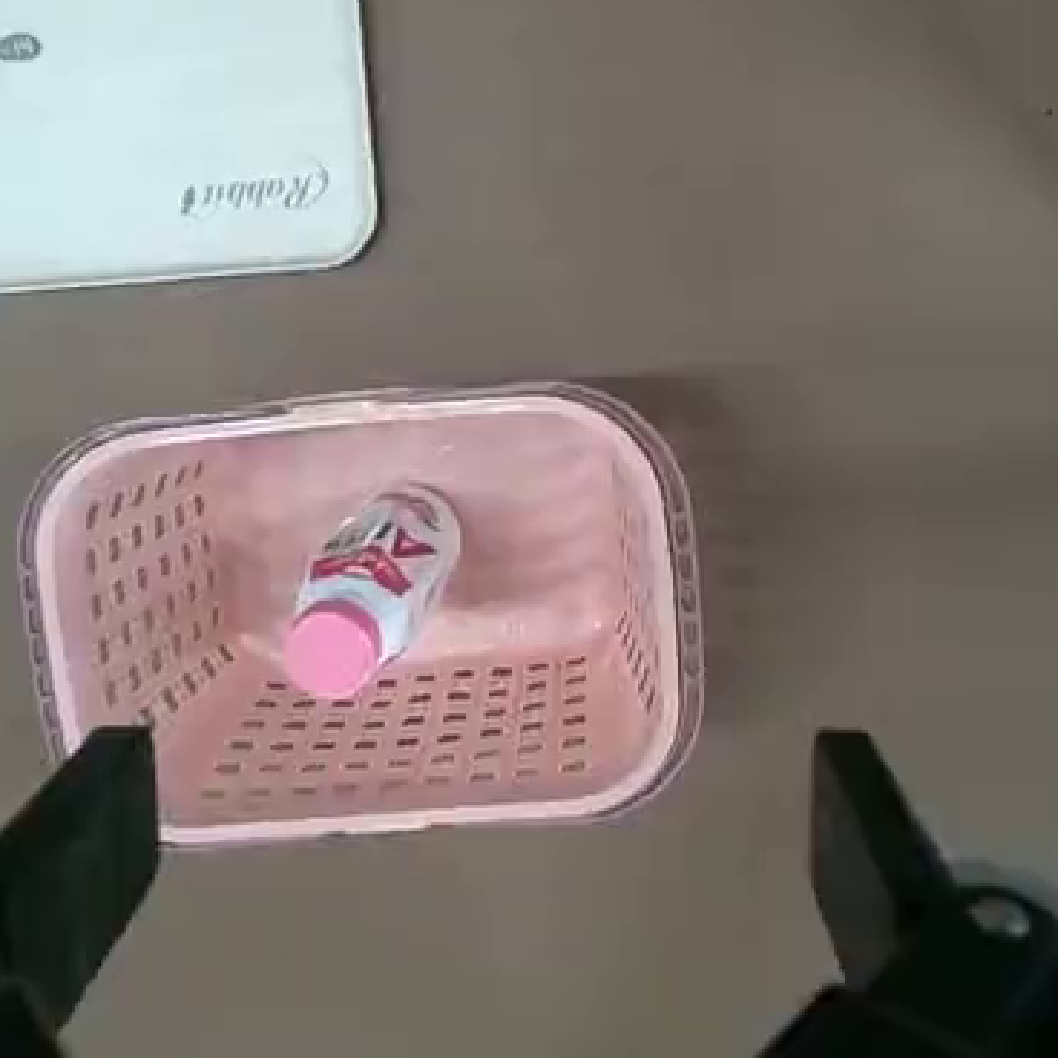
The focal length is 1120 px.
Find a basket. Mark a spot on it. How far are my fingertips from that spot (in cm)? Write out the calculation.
Where the fingertips would meet: at (492, 745), depth: about 15.6 cm
Basket: at (406, 746), depth: about 57.3 cm
Ahead = object depth - fingertip depth = 57.3 - 15.6 = 41.7 cm
Right of the fingertips: about -6.6 cm
Down from the fingertips: about 13.6 cm
Total distance = sqrt(ahead^2 + right^2 + down^2) = sqrt(41.7^2 + (-6.6)^2 + 13.6^2) = 44.4 cm
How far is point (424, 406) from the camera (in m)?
0.486
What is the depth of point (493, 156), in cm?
63.9
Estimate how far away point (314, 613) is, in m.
0.460
